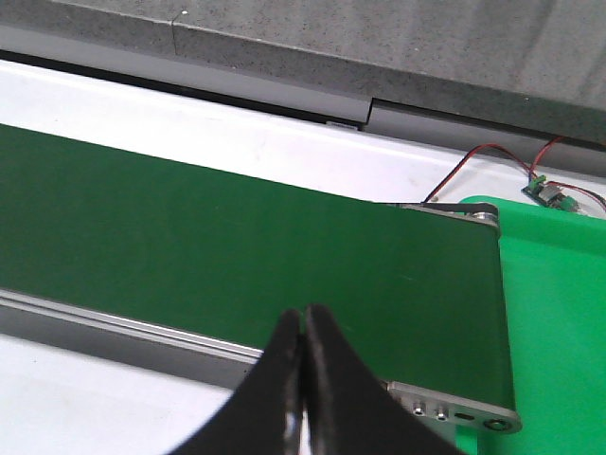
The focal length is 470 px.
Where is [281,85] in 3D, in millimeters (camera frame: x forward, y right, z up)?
(545, -21, 152)

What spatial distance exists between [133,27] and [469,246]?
412 mm

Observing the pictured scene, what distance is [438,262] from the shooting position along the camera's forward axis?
34.8cm

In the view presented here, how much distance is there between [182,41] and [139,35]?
0.160 feet

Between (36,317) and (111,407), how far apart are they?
0.263 ft

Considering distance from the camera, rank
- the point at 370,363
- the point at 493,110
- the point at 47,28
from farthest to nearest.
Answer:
the point at 47,28
the point at 493,110
the point at 370,363

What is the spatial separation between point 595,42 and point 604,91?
11.8 centimetres

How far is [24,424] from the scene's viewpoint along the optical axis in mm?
314

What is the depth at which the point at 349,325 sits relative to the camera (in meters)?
0.307

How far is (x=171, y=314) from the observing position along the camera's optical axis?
0.301 metres

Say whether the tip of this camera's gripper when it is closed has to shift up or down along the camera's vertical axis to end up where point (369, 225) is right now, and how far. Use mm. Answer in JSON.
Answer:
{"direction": "up", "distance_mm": 25}

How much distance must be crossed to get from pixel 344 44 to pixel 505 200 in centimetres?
23.3

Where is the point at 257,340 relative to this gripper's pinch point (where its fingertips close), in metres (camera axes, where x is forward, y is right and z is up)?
(0.178, -0.030, -0.046)

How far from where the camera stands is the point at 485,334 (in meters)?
0.310

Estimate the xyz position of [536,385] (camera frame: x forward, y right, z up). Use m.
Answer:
(0.358, 0.180, -0.128)

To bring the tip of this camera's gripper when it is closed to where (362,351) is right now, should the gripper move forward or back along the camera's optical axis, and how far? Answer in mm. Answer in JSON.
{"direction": "forward", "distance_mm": 179}

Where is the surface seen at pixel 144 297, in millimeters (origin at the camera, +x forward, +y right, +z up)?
(307, -102, -53)

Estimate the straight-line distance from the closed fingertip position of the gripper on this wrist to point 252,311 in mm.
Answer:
197

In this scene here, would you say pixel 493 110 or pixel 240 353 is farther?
pixel 493 110

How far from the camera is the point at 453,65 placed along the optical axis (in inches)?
19.53

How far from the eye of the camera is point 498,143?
1.766ft

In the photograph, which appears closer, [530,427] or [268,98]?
[530,427]

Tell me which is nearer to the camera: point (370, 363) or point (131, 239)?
point (370, 363)

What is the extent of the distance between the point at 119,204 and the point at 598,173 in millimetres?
516

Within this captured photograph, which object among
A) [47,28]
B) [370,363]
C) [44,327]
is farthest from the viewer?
[47,28]

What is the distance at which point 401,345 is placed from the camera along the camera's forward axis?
300 mm

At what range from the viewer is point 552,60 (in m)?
0.526
